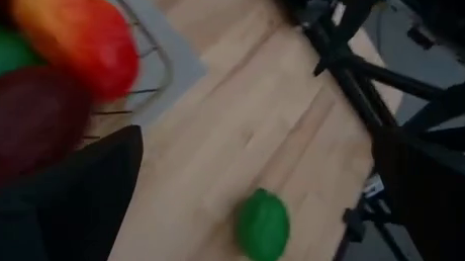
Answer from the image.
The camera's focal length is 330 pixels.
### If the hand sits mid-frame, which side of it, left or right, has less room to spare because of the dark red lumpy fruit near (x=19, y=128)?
left

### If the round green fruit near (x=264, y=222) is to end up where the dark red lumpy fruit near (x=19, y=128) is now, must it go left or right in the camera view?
left

